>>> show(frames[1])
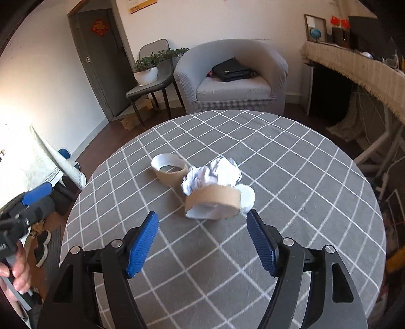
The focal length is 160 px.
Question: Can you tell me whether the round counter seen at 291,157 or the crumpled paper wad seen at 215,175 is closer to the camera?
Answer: crumpled paper wad

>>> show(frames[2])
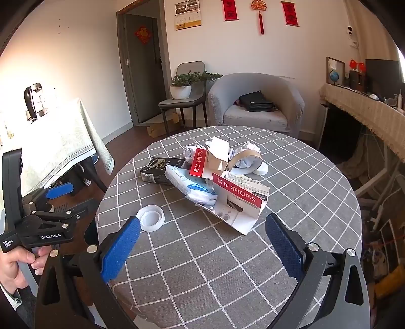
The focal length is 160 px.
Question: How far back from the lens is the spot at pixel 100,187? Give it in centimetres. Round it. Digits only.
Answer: 79

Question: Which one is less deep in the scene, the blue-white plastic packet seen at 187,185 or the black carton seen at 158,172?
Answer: blue-white plastic packet

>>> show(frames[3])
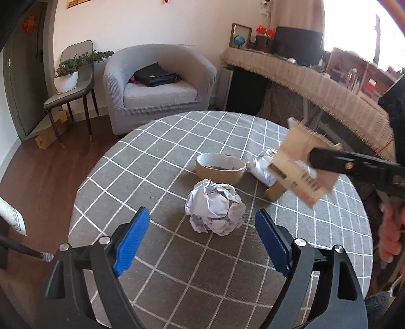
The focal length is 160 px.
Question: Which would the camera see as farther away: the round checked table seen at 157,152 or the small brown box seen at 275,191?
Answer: round checked table

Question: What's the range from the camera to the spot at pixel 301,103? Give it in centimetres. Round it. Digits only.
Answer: 109

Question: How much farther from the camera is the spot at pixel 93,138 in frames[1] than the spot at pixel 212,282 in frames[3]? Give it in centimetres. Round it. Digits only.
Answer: 167

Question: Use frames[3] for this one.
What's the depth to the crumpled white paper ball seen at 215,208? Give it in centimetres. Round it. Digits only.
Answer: 12

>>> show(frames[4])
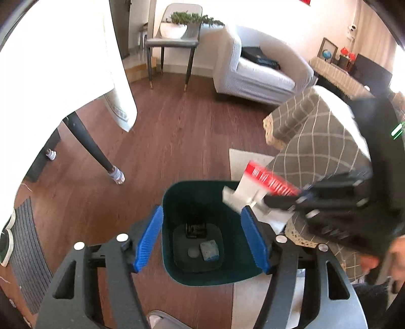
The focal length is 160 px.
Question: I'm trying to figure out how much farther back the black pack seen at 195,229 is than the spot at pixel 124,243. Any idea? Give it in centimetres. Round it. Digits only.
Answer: 45

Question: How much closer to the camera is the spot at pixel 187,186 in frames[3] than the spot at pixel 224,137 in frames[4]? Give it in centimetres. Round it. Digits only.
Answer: 70

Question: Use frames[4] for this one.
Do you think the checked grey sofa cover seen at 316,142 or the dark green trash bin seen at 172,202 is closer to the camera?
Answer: checked grey sofa cover

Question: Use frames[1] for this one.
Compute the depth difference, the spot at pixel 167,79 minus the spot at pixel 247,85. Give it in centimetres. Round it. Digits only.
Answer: 27

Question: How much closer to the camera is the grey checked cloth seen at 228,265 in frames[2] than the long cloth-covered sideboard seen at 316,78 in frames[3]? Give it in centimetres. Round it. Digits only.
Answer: 43

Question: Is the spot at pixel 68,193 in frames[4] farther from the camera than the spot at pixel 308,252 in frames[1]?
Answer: yes

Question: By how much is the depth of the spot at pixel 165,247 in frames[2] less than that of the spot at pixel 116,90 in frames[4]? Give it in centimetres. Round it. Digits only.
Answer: 13

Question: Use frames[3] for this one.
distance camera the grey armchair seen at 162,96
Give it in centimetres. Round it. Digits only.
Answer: 85

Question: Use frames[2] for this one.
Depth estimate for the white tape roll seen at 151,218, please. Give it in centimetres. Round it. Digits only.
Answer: 20

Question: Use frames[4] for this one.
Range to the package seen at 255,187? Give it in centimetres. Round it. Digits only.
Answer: 17

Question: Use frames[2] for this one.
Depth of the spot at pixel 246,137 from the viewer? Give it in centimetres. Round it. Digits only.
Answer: 39

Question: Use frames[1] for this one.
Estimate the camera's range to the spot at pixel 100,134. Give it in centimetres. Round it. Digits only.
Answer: 182

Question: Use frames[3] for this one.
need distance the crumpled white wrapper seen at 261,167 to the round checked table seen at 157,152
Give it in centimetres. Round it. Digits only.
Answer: 14

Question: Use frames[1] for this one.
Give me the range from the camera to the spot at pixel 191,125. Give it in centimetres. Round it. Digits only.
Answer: 29

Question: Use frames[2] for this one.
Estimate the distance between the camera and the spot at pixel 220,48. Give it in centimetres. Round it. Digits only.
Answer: 125

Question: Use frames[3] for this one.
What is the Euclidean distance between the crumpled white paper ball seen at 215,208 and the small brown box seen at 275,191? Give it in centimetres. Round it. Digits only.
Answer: 9

